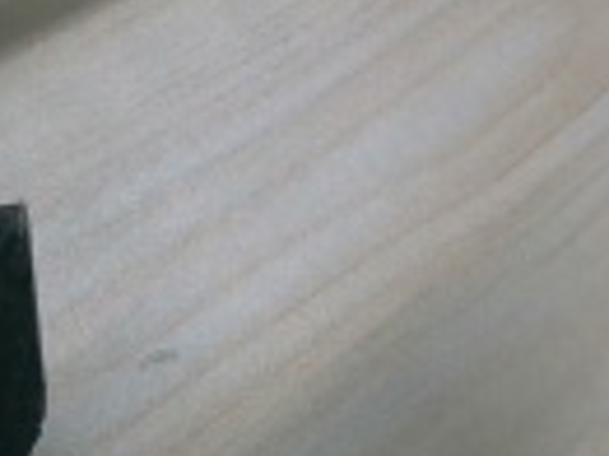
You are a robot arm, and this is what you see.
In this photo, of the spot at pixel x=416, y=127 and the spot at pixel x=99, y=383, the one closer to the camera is the spot at pixel x=99, y=383.
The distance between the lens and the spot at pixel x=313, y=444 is 120 mm.
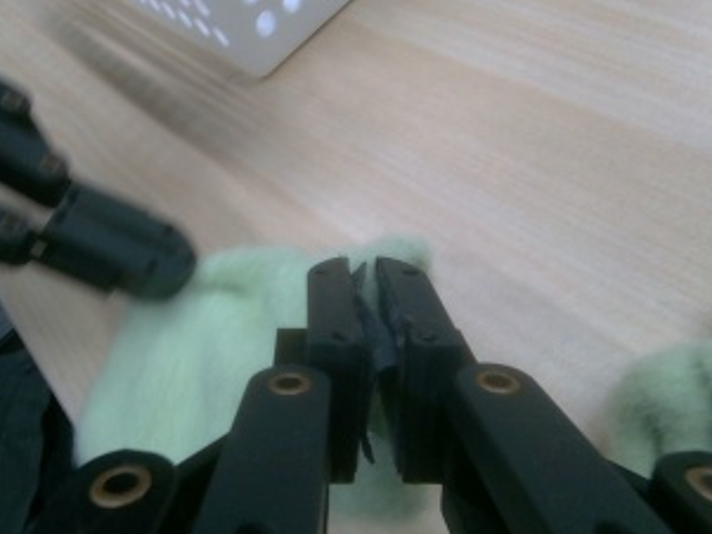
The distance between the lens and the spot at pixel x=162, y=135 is 225 mm.
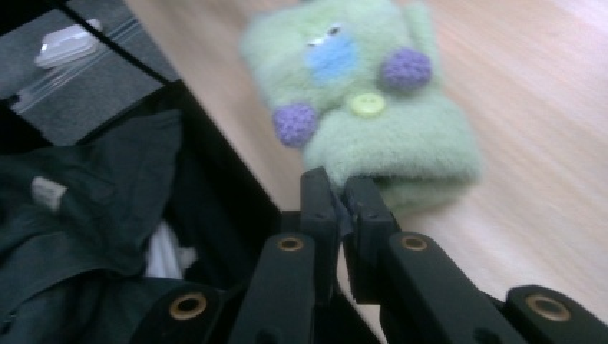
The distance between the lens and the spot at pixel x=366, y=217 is 74 mm.
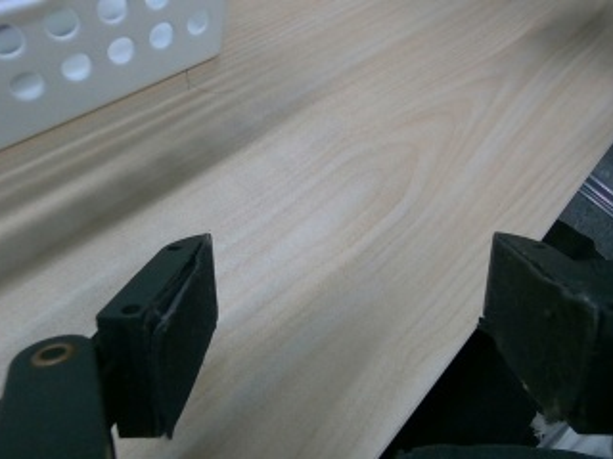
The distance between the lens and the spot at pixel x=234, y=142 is 157 mm.
